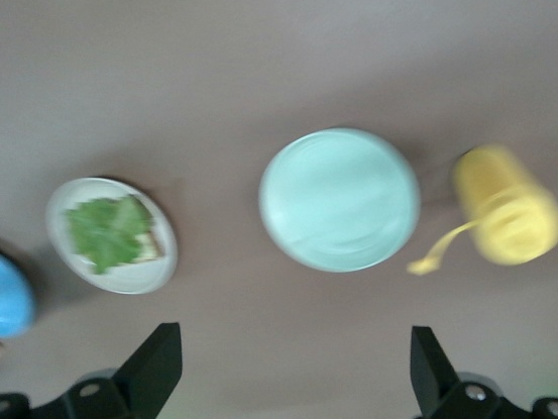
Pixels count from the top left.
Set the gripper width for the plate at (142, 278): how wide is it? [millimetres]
210 millimetres

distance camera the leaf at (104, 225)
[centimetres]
59.0 centimetres

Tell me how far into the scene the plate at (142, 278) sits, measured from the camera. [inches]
24.4 inches

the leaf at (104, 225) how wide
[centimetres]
10.6 centimetres

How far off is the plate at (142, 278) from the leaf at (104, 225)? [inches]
4.0 inches

